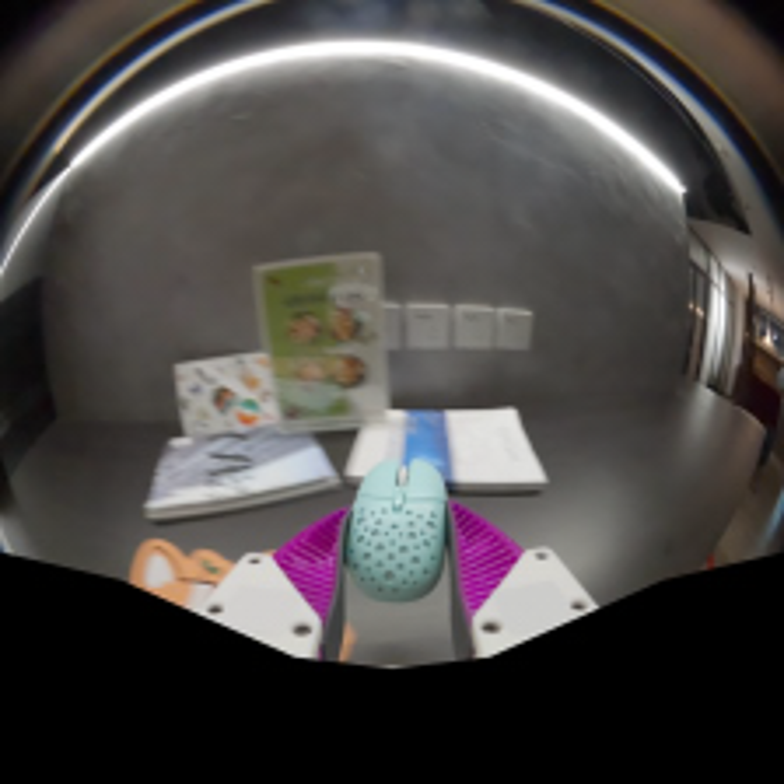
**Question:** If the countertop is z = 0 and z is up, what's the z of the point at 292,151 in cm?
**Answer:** 56.3

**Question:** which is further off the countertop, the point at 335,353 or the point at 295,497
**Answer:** point at 335,353

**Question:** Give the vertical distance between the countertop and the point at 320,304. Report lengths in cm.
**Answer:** 24.3

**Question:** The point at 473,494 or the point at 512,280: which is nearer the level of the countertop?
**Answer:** point at 473,494

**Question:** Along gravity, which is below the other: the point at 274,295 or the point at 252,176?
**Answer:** point at 274,295

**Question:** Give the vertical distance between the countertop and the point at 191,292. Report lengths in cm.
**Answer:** 28.7

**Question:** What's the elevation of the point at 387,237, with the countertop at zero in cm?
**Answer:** 36.6

